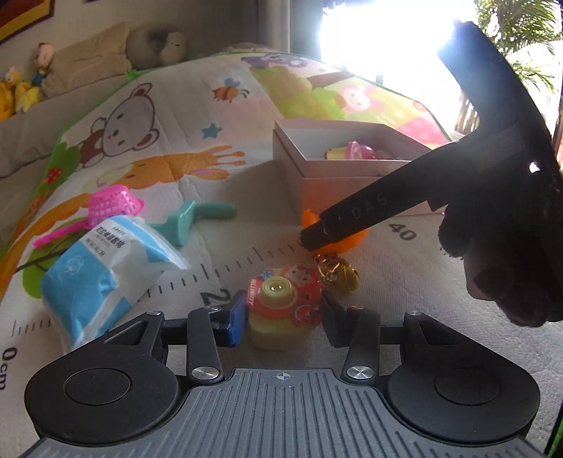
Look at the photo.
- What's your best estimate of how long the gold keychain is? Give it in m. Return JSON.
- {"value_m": 0.040}
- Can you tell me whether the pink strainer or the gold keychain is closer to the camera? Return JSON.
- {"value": "gold keychain"}
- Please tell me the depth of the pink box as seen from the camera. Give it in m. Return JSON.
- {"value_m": 0.245}
